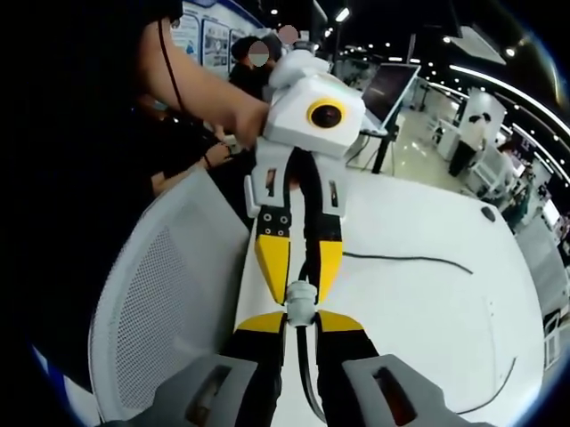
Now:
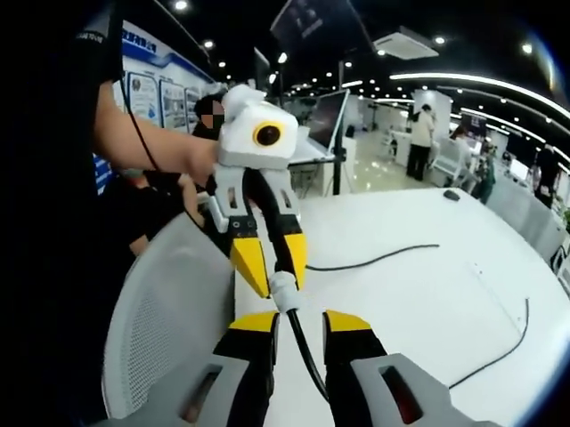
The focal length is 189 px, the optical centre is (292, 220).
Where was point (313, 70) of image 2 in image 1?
[373, 36]
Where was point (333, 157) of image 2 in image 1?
[385, 133]
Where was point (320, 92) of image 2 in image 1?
[373, 59]
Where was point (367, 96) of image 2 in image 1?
[421, 76]
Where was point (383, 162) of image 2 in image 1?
[423, 146]
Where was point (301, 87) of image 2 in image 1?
[355, 49]
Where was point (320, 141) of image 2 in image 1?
[374, 112]
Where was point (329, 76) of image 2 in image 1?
[388, 46]
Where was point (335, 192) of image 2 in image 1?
[376, 167]
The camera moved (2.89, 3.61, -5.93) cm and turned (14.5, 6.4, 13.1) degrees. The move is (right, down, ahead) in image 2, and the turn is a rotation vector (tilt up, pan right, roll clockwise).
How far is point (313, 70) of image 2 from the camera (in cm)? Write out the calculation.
Same point in image 1: (373, 36)
Lens distortion: too large to triangulate
Depth ~ 353.3 cm
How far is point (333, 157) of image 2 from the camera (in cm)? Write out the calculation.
Same point in image 1: (385, 133)
Lens distortion: too large to triangulate
Depth ~ 60.5 cm
